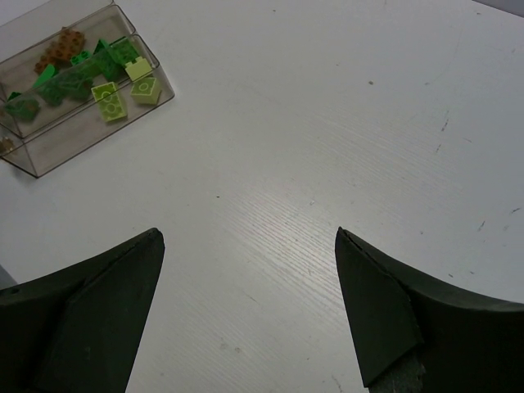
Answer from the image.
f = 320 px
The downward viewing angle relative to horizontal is 66°.
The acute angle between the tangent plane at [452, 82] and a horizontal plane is 0°.
